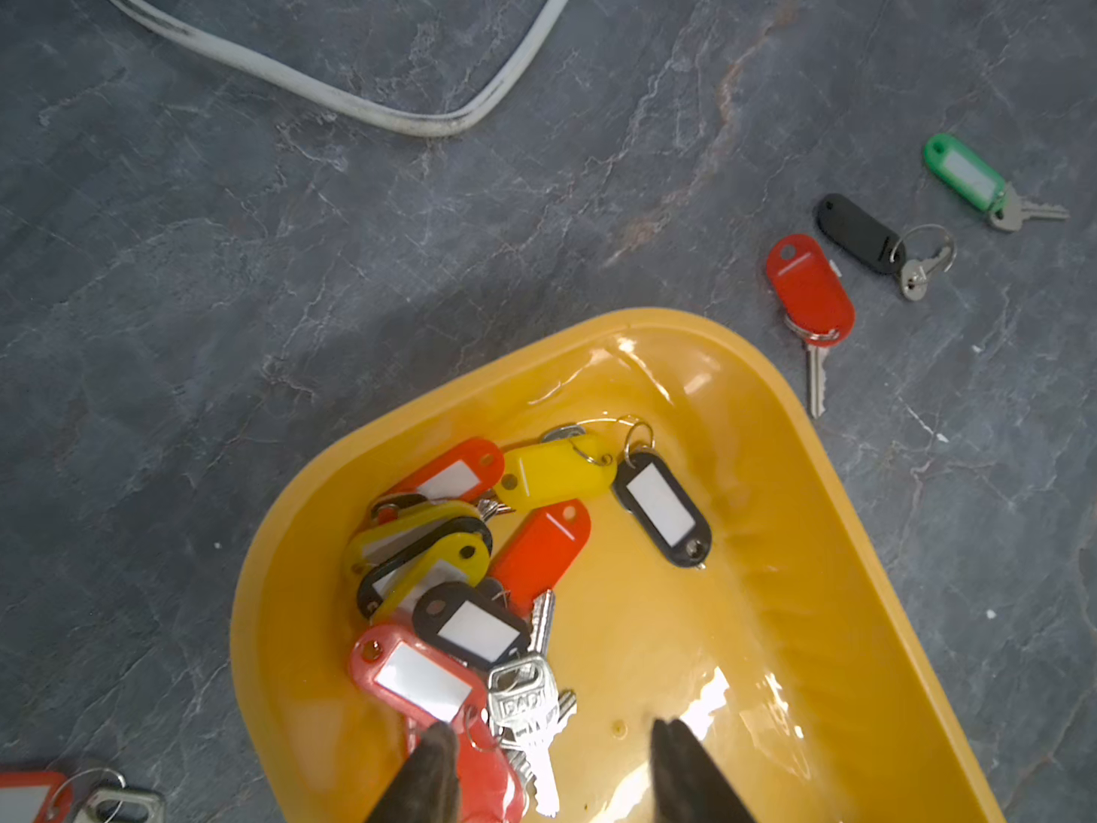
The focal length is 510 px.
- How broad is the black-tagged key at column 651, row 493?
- 21 millimeters
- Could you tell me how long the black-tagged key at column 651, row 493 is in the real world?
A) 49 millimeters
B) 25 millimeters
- A
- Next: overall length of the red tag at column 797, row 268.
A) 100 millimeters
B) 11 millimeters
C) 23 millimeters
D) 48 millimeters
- D
